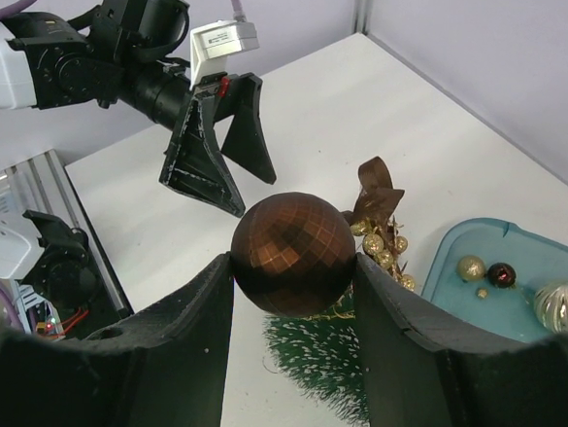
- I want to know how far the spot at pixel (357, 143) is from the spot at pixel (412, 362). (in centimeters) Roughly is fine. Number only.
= 67
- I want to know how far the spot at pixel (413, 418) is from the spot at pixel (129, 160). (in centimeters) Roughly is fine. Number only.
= 72
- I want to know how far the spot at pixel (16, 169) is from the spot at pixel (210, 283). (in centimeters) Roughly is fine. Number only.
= 76
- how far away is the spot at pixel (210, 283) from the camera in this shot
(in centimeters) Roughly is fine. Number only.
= 11
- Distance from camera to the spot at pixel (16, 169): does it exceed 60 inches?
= Nope.
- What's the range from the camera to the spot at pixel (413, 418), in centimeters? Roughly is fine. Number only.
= 7
